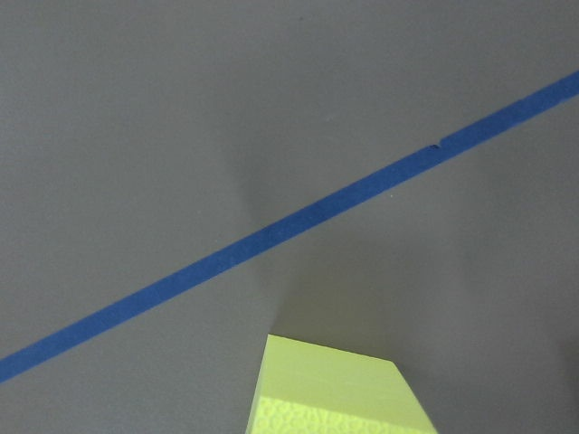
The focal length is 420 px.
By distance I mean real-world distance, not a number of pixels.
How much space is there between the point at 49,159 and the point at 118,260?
5.5cm

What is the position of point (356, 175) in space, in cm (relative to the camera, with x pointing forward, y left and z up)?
(19.2, -3.1, 2.0)

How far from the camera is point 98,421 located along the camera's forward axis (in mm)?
199

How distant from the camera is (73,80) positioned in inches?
7.39

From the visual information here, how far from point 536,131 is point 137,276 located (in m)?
0.194

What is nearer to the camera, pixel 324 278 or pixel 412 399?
pixel 412 399

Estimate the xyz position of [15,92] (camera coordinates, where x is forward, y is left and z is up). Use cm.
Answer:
(18.8, 12.3, 5.7)

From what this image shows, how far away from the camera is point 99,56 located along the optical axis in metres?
0.187

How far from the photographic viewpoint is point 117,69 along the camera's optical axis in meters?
0.188

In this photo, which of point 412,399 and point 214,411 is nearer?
point 412,399

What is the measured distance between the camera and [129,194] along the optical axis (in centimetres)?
19.2

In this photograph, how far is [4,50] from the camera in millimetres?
186

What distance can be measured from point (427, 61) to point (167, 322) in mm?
169

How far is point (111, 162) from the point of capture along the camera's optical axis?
0.625 feet

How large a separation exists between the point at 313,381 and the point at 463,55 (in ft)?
0.507

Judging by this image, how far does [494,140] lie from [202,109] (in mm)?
133

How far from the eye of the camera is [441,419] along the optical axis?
200 millimetres

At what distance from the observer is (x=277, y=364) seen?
16.3cm

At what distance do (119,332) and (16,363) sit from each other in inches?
2.03

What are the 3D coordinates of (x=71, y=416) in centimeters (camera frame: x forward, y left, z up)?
(19.9, 10.4, -9.4)
